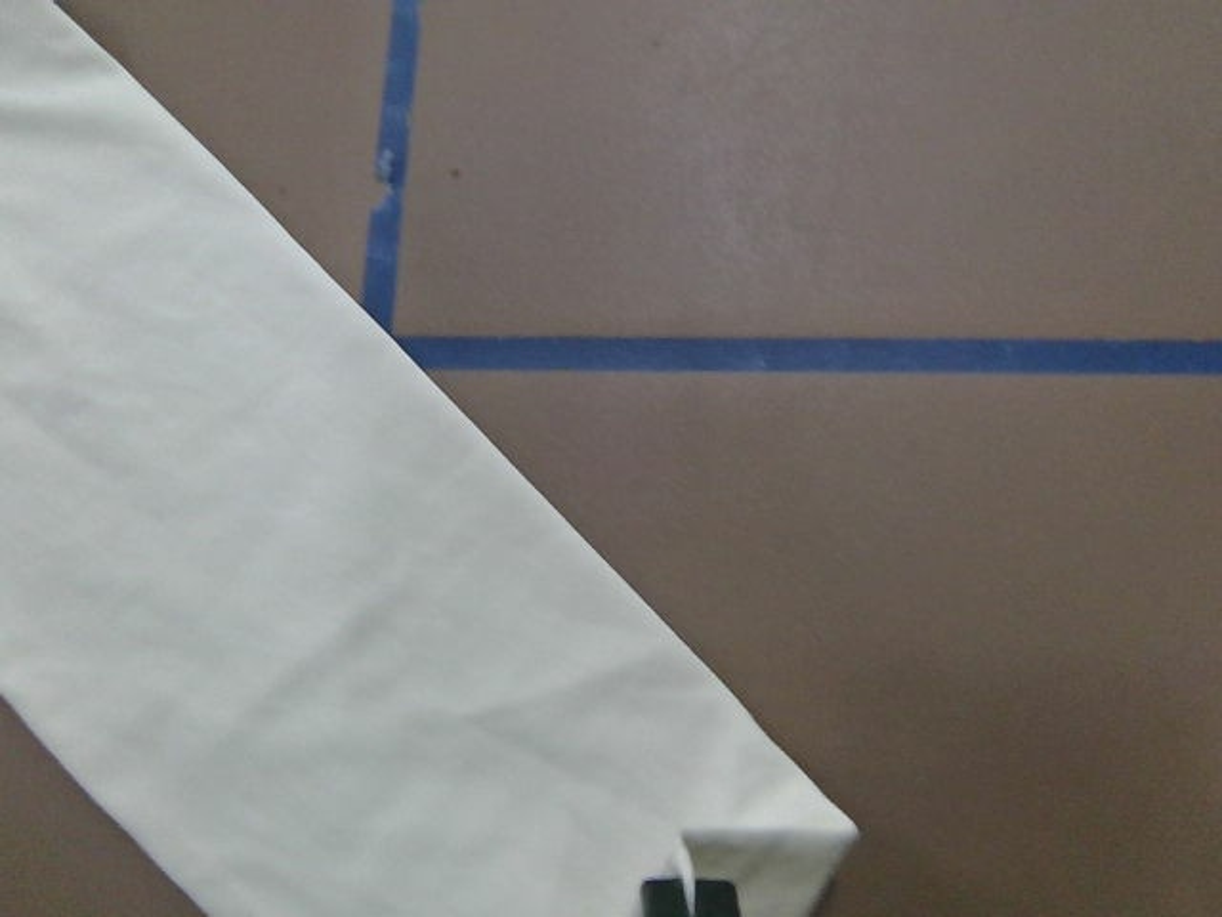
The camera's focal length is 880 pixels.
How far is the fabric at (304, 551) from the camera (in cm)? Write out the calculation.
Real size ≈ 14.0 cm
Edge pixels: (74, 774), (453, 408)
Size in pixels = √((453 - 74)² + (774 - 408)²) = 527 px
Distance from the camera = focal length × real size / size in pixels = 880 × 14.0 / 527 = 23.4 cm
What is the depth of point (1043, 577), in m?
0.231
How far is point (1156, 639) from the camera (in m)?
0.226
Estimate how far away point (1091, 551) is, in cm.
23.2
